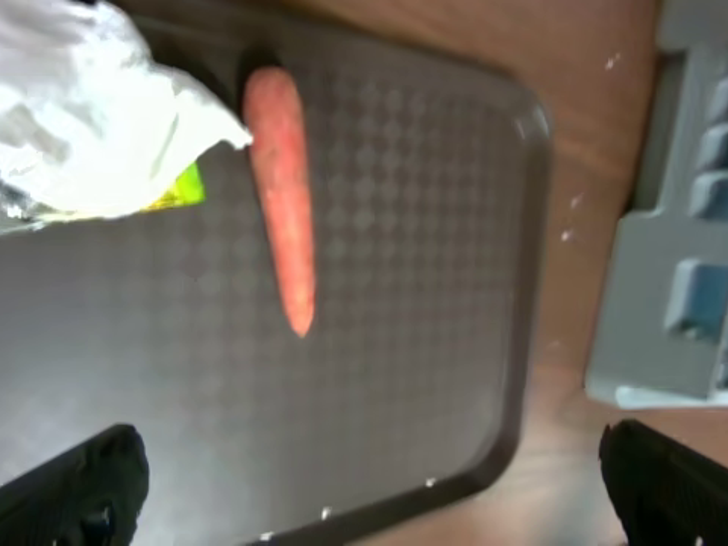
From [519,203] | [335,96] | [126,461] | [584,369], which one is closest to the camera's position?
[126,461]

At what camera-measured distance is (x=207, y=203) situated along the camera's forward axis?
0.792 ft

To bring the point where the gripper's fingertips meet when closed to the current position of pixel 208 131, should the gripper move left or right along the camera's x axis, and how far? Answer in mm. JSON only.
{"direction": "left", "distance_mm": 67}

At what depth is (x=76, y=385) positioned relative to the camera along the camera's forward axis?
22.4cm

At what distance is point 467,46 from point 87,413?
0.30m

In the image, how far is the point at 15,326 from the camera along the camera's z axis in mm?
207

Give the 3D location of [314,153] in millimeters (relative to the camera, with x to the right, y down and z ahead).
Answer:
(-27, -65, 268)

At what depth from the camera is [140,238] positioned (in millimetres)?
228

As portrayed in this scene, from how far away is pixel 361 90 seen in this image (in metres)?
0.28

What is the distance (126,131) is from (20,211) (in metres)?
0.05

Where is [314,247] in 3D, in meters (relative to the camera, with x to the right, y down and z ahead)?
(-0.028, -0.014, 0.277)

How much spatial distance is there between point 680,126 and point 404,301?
289 millimetres

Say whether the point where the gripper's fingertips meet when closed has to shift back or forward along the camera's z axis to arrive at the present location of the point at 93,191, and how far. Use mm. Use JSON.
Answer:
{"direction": "forward", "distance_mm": 98}

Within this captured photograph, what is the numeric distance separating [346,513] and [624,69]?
0.41 m

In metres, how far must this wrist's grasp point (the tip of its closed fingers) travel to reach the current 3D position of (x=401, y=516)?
0.27

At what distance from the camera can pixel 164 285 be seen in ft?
0.78

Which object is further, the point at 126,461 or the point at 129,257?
the point at 129,257

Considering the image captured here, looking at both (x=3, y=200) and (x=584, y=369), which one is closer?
(x=3, y=200)

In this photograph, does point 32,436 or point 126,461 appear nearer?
point 126,461

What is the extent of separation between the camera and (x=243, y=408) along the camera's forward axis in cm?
26.9

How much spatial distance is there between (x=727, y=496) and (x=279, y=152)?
0.676 ft

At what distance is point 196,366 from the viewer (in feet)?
0.83

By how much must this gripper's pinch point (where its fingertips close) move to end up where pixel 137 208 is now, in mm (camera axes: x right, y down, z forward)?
(-95, -61, 111)

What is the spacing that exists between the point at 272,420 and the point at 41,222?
155 mm

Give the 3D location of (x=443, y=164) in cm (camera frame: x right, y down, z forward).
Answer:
(5.1, -7.0, 31.7)

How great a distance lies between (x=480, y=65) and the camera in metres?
0.32

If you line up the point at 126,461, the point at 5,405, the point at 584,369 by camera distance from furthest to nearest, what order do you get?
the point at 584,369
the point at 5,405
the point at 126,461
